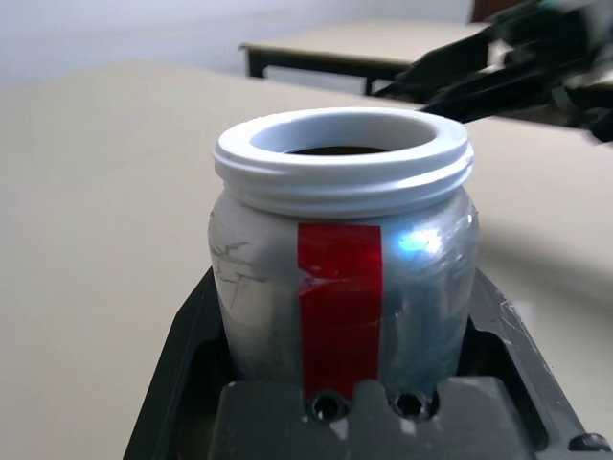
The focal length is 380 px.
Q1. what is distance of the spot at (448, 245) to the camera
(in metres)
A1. Seen from the camera, the spot at (448, 245) lies at a depth of 0.067 metres.

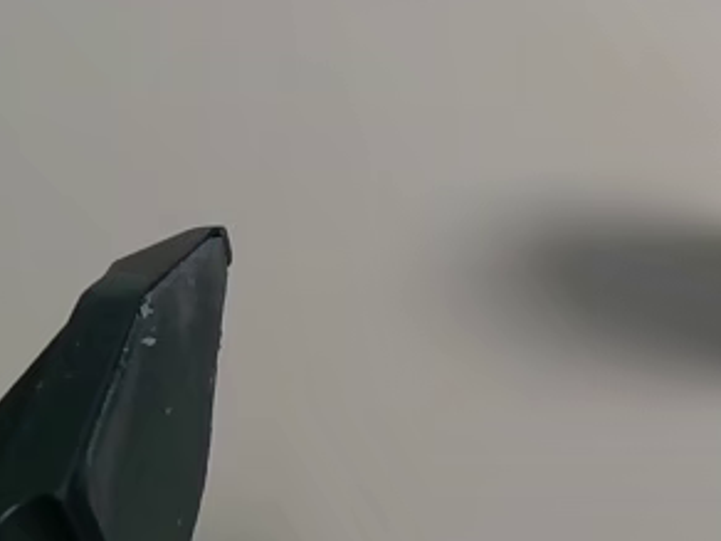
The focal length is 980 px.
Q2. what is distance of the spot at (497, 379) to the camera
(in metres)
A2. Seen from the camera, the spot at (497, 379) lies at a depth of 0.256 metres.

